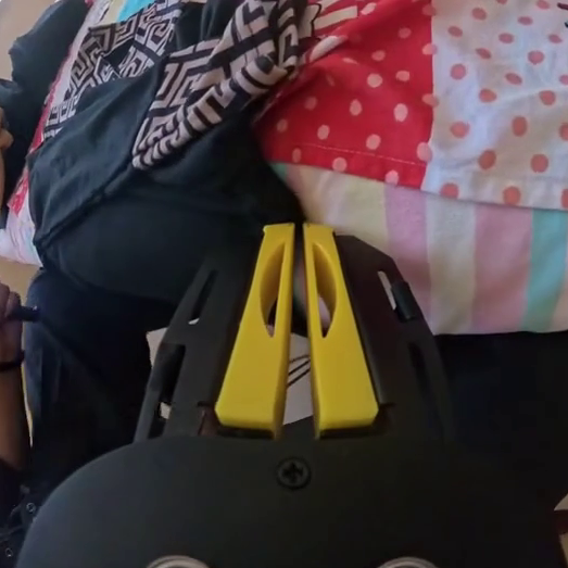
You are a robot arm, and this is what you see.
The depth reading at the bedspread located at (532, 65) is 9.0 cm.
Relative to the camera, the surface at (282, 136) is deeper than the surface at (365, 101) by 3.1 cm.
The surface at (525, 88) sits 9.1 cm from the camera.
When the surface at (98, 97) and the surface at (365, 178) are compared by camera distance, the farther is the surface at (98, 97).
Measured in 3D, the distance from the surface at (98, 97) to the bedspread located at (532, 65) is 40.4 cm.
